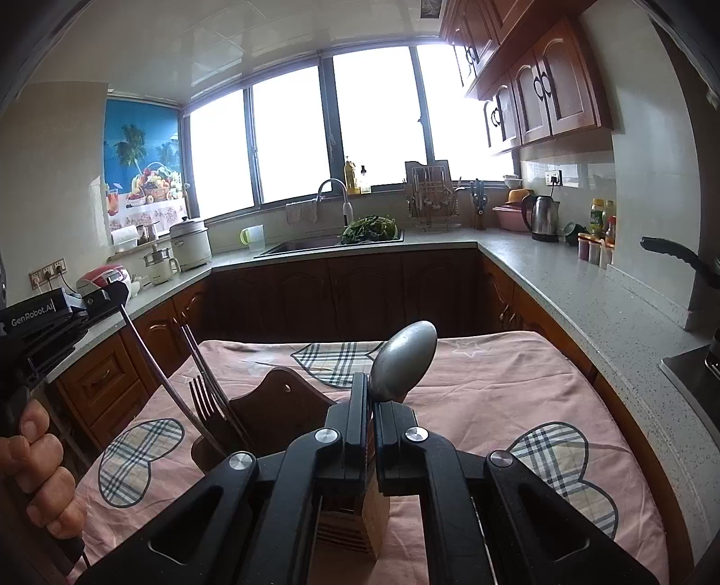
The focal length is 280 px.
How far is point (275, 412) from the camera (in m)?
0.203
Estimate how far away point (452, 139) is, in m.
1.637
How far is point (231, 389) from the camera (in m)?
0.460
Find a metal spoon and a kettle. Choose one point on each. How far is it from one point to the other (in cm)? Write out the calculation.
Metal spoon: pixel (401, 364), depth ≈ 9.6 cm
Kettle: pixel (543, 220), depth ≈ 109.0 cm
Difference across the image ≈ 95.6 cm
Depth difference = 109.0 - 9.6 = 99.4 cm
Distance = √(difference across the image² + depth difference²) = √(95.6² + 99.4²) = 137.9 cm
